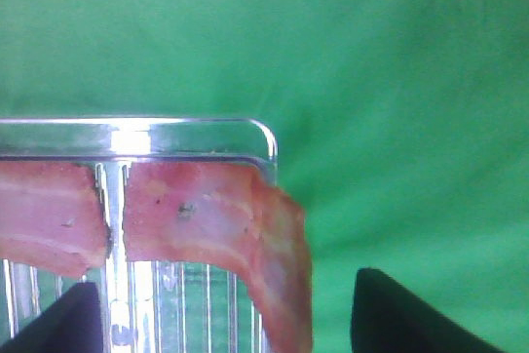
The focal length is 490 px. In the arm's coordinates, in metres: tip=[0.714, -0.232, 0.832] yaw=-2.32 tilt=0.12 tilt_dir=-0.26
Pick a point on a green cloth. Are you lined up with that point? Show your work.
Green cloth: at (385, 75)
Where the gripper would land: (224, 212)
Gap right in the image ≈ 0.061 m
Gap up in the image ≈ 0.054 m
Image right, in the arm's axes = (cos(yaw), sin(yaw)) = (cos(-2.32), sin(-2.32)) = (-0.681, -0.732)
Image up, in the arm's axes = (-sin(yaw), cos(yaw)) = (0.732, -0.681)
Move = gap right × image right + gap up × image up = 0.061 × (-0.681, -0.732) + 0.054 × (0.732, -0.681) = (-0.002, -0.081) m
Goal = tip + move = (0.714, -0.232) + (-0.002, -0.081) = (0.712, -0.313) m
Distance to move = √((-0.002)² + (-0.081)²) = 0.081 m
Lined up (within 0.02 m)? 0.081 ≥ 0.02, so no
